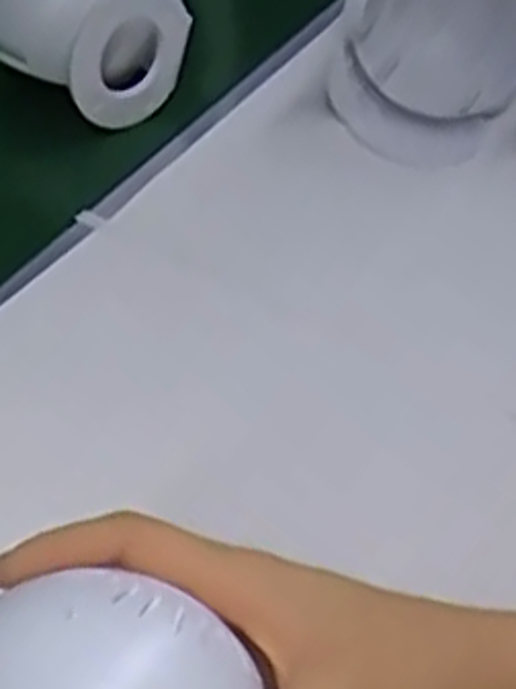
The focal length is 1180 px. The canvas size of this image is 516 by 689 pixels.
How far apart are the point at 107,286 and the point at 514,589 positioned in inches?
11.17

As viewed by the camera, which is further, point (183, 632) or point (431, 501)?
point (431, 501)

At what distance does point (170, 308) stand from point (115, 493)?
0.425 feet

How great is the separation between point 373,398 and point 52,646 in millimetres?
357

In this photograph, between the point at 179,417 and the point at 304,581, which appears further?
the point at 179,417

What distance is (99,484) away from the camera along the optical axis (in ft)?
2.386

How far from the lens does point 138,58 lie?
0.713 meters

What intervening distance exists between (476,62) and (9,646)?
0.518 meters

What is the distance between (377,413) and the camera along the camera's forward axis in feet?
2.115

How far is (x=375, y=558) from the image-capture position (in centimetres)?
68.3

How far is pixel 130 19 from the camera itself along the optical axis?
708 millimetres

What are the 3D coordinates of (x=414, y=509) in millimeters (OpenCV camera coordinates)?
(87, 92, 657)

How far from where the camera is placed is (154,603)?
1.091ft

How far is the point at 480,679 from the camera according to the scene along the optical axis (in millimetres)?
345

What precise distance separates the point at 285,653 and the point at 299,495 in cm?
34.2

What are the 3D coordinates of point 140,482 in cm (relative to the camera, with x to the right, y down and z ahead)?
(-7.3, 8.5, 72.4)

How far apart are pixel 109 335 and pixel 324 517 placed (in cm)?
16.5

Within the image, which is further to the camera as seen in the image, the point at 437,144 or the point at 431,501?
the point at 437,144

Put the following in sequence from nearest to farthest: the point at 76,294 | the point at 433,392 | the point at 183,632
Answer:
the point at 183,632 → the point at 433,392 → the point at 76,294

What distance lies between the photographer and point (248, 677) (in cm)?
33.7

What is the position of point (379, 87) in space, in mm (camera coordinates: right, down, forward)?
(74, -156, 746)

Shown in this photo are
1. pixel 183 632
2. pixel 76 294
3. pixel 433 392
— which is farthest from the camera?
pixel 76 294

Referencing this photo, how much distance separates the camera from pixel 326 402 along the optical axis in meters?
0.658
